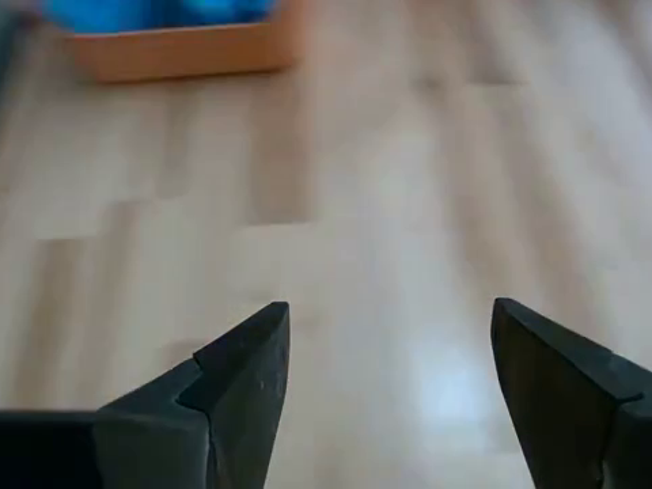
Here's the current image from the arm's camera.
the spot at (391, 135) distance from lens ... 32 cm
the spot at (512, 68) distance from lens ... 35 cm
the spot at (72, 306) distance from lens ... 27 cm
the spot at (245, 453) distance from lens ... 8 cm
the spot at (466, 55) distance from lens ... 36 cm
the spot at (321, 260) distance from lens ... 28 cm
